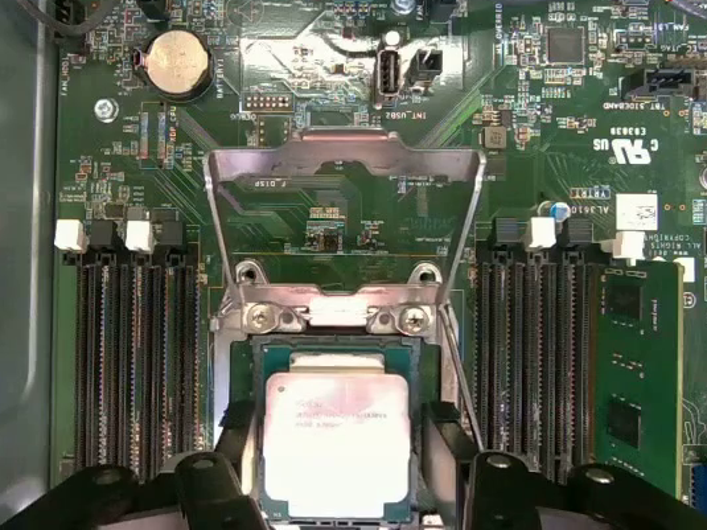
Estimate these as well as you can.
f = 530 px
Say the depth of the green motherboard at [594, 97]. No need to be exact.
Approx. 16 centimeters
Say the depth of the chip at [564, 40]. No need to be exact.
Approx. 17 centimeters
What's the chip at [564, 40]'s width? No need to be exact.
Approx. 1 centimeter
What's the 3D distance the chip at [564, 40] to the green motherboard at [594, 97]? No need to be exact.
Approx. 2 centimeters
